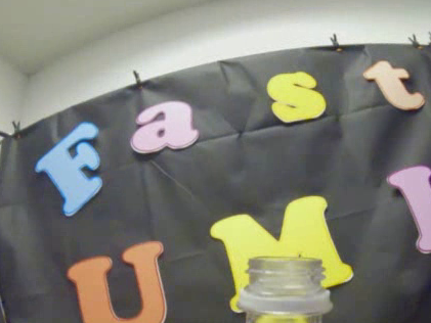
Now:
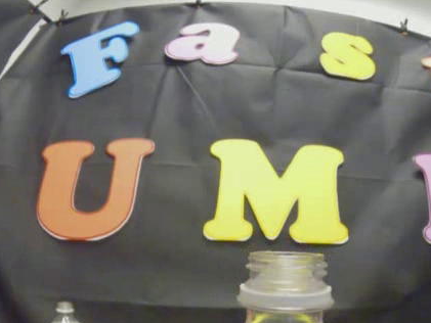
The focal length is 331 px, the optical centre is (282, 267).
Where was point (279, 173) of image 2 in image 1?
[276, 235]
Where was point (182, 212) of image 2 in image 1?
[208, 295]
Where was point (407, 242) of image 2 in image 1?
[406, 258]
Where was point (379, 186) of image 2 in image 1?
[366, 216]
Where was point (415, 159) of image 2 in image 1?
[389, 180]
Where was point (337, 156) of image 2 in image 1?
[320, 202]
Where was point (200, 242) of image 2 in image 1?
[232, 317]
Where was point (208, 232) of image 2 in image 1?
[238, 304]
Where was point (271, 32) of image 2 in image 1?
[219, 95]
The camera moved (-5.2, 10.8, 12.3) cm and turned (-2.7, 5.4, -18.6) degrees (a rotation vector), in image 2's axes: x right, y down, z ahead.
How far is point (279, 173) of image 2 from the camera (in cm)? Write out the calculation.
Same point in image 1: (276, 235)
Lens distortion: too large to triangulate
Depth by eye: about 77.7 cm
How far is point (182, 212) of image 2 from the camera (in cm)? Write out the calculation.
Same point in image 1: (208, 295)
Lens distortion: too large to triangulate
Depth by eye: about 72.2 cm
